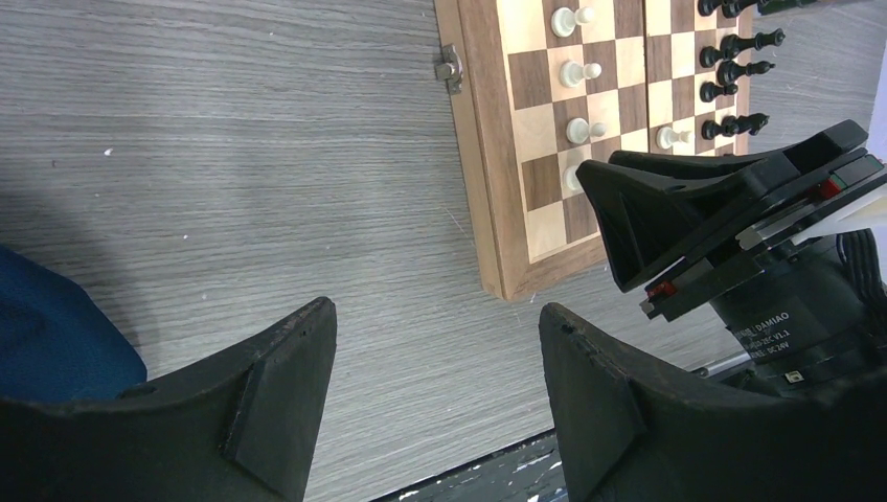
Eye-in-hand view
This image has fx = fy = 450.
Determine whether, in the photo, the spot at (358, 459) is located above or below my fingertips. Below.
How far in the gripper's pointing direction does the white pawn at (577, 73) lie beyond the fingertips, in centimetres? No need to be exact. 18
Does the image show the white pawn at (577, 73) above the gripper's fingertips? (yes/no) Yes.
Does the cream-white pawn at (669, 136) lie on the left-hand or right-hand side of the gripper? right
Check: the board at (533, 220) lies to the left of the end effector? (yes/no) No.
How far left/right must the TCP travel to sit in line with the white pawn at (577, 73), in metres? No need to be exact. right 0.08
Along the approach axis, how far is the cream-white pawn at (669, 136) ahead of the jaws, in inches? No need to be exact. 8
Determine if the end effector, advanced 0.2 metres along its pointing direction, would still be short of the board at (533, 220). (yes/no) No.
